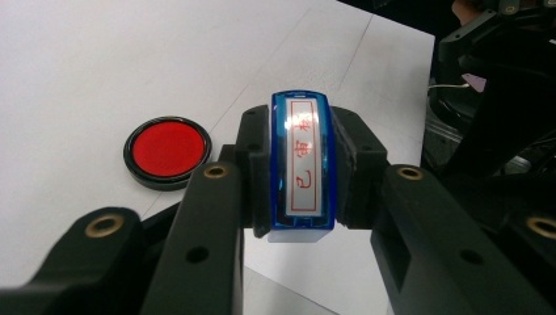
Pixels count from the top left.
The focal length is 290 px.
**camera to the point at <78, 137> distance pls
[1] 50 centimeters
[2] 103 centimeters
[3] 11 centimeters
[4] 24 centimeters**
4

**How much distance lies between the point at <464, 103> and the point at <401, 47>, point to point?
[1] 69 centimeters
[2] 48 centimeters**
2

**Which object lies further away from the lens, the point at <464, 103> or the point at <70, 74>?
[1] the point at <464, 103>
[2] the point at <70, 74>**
1

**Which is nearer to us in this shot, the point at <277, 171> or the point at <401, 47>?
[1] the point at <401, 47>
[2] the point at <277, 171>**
2

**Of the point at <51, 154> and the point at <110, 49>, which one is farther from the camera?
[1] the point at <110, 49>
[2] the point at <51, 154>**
1

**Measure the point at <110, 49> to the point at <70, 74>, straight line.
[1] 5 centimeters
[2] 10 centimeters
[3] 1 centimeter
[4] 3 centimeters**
1

